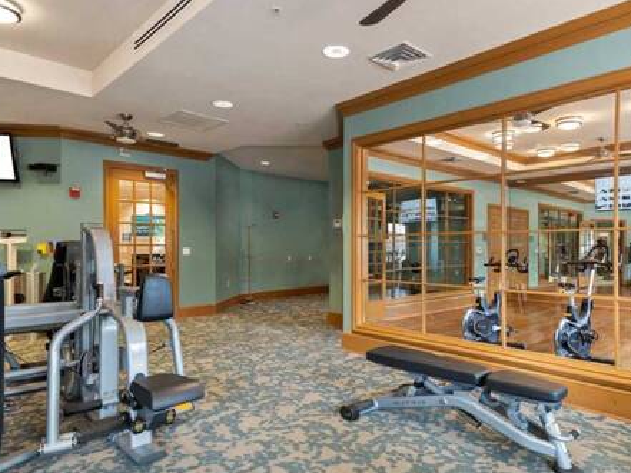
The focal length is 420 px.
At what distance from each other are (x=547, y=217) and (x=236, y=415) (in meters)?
9.18

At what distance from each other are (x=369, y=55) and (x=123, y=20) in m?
2.05

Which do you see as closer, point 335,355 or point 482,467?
point 482,467

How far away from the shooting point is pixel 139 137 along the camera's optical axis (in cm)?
639

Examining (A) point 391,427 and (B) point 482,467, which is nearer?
(B) point 482,467

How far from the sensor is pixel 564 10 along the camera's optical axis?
2.80m

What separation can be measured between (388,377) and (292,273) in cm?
622

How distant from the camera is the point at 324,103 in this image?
482 cm

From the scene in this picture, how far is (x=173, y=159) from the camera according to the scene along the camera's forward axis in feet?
23.6

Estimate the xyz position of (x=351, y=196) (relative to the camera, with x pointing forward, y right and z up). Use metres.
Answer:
(4.86, 0.44, 0.46)

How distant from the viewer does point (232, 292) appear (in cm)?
835

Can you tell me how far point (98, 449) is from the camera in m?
2.59

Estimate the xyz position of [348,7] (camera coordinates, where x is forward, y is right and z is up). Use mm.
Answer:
(2890, 238, 1563)

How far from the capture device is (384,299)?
6120 mm

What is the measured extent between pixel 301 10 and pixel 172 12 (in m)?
1.03

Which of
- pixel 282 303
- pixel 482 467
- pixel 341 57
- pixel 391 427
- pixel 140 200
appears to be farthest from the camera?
pixel 282 303

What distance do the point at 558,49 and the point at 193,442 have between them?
3.81m

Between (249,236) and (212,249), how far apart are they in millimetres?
1558

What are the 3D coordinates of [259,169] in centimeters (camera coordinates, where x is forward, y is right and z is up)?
(910, -115, 143)

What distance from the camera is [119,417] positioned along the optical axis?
8.73 ft

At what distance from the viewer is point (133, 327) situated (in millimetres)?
2547

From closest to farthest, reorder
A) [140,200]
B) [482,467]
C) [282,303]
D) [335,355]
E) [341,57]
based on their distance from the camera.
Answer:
1. [482,467]
2. [341,57]
3. [335,355]
4. [140,200]
5. [282,303]

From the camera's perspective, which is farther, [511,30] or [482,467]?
[511,30]
